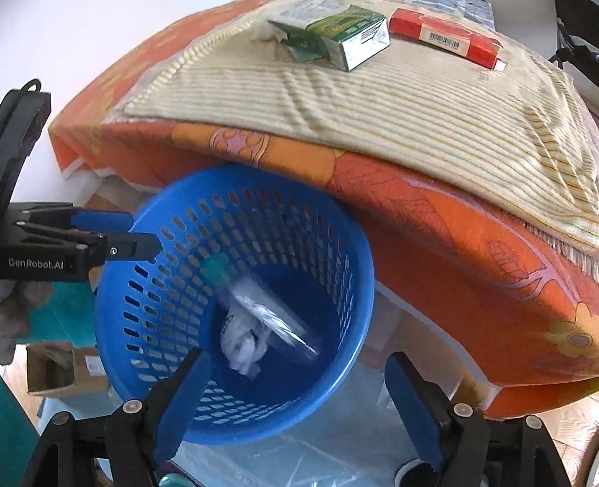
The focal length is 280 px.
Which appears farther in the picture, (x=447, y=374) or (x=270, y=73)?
(x=447, y=374)

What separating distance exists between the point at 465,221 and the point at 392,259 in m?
0.094

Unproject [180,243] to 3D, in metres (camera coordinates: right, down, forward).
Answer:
(-0.143, -0.002, 0.311)

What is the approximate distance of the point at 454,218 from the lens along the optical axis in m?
0.147

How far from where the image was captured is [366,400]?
1.162ft

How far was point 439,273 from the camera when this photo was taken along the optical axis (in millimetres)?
193

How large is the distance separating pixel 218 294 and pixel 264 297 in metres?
0.075

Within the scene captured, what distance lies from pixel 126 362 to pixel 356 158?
0.255 m

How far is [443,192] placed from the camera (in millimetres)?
154

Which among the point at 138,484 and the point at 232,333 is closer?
the point at 138,484

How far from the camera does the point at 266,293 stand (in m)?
0.403

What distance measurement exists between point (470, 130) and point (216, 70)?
0.270 metres

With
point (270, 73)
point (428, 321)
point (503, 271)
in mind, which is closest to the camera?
point (503, 271)

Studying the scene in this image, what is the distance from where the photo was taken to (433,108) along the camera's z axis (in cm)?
18.6

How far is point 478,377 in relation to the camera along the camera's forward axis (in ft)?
0.853

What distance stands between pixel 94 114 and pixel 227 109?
33.5 cm

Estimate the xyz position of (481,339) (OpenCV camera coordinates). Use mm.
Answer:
(174, 85, 209)

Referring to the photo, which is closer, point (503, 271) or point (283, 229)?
point (503, 271)

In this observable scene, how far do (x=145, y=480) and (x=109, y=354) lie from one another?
0.662 feet

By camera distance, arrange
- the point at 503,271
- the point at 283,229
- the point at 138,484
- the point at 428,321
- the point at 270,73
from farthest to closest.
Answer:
the point at 283,229, the point at 428,321, the point at 270,73, the point at 503,271, the point at 138,484

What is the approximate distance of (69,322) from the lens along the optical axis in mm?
309

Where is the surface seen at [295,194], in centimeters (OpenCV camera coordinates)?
(-0.4, -4.8, 26.2)

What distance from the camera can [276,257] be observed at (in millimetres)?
397
